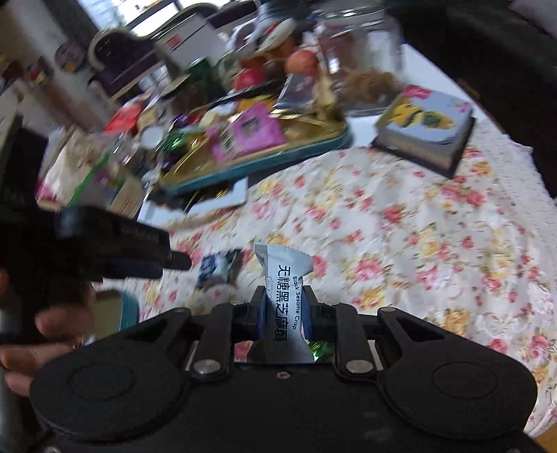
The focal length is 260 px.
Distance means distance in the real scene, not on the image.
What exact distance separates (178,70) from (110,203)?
0.338 m

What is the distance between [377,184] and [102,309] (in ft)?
1.592

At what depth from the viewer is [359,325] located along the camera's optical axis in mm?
78

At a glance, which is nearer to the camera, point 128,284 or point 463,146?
point 463,146

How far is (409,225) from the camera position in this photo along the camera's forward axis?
268 mm

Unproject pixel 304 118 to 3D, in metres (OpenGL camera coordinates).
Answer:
(0.028, 0.161, -0.356)

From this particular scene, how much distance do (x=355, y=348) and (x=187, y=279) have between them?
0.313m

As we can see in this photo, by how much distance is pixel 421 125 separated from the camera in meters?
0.288

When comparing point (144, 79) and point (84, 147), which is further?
point (144, 79)

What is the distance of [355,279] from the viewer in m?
0.261

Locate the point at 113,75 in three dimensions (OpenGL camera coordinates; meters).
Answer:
(-1.591, 1.426, -1.704)

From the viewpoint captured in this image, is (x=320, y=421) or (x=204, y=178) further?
(x=204, y=178)

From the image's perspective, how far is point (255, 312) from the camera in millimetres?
97

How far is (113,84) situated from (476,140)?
260.3cm

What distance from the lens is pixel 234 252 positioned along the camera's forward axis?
0.317 meters

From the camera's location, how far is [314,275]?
0.274 meters

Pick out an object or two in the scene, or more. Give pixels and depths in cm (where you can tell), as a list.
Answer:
- silver black sesame crisp packet [284, 300]: 12.2 cm
- green candy [322, 348]

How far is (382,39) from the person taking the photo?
0.909ft
